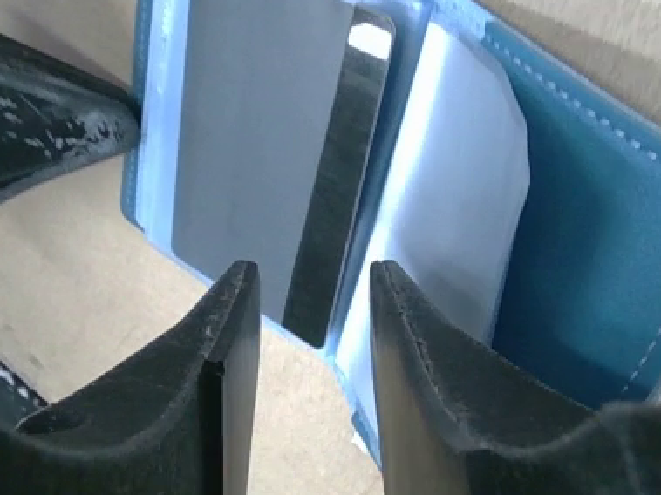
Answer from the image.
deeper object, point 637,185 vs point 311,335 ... point 311,335
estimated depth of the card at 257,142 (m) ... 0.18
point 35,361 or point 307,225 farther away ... point 35,361
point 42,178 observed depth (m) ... 0.20
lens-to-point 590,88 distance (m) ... 0.14
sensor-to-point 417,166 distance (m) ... 0.15
